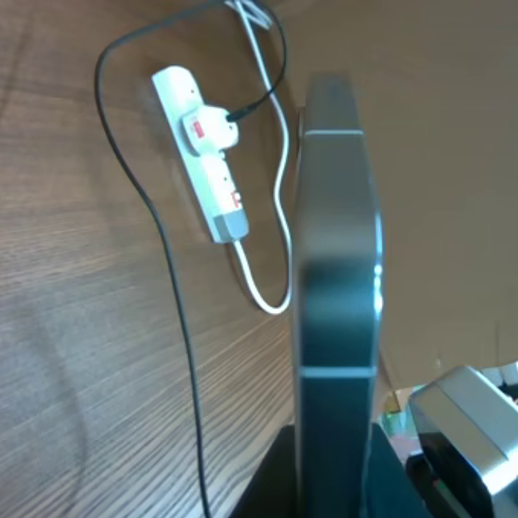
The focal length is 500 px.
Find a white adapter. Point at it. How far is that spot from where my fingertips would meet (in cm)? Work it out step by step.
Where the fingertips would meet: at (326, 451), depth ≈ 9.5 cm
White adapter: at (205, 135), depth ≈ 52.9 cm
Forward = object depth - fingertip depth = 52.9 - 9.5 = 43.4 cm
Right of the fingertips ≈ -13.4 cm
Down from the fingertips ≈ -18.5 cm
Straight-line distance = sqrt(forward^2 + right^2 + down^2) = sqrt(43.4^2 + (-13.4)^2 + (-18.5)^2) = 49.0 cm
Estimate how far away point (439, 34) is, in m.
0.847
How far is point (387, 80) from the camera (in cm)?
88.9
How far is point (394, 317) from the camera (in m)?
0.989
